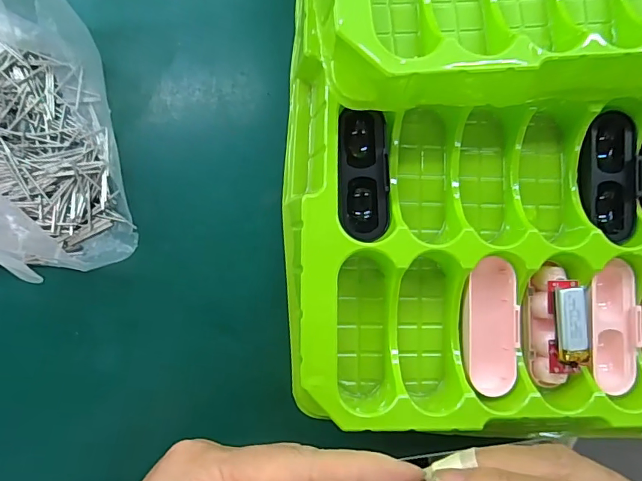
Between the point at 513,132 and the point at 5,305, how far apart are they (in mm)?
259

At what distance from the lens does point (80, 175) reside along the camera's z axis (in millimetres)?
220

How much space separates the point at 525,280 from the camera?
21.7 cm

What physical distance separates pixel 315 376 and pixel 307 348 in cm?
1.3

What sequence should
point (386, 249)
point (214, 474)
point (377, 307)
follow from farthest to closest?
point (377, 307)
point (386, 249)
point (214, 474)

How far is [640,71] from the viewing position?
19.7 centimetres

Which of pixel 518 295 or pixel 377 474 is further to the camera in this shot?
pixel 518 295

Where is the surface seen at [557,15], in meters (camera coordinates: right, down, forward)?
(0.107, -0.101, 0.206)

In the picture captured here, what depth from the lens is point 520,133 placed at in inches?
8.86

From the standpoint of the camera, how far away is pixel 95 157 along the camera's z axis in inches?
8.71

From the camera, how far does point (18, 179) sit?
8.57 inches

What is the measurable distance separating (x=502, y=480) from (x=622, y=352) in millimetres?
117

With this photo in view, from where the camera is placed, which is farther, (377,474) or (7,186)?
(7,186)

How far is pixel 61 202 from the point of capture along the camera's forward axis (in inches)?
8.67

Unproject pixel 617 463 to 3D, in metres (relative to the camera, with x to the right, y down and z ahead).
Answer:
(0.728, 0.547, 1.106)

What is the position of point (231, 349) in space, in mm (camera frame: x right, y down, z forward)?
(-46, 57, 237)

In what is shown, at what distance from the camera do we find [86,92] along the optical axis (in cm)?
22.4

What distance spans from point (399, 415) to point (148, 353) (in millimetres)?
127

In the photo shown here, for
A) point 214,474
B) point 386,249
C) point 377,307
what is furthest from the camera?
point 377,307

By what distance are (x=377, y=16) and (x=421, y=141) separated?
2.45 inches

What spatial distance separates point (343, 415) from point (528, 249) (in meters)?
0.114

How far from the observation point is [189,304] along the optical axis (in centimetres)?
23.3
